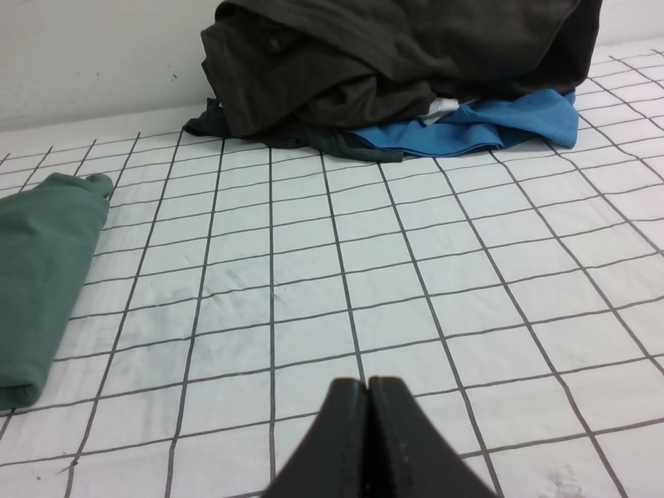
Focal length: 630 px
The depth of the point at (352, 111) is 56.8cm.
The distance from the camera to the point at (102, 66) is 75.4cm.
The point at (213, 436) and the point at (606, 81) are 54.1cm apart.
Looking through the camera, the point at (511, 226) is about 43.7cm away.
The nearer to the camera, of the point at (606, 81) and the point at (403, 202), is the point at (403, 202).
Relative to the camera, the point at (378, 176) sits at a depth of 53.4cm.
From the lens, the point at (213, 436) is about 31.4cm away.
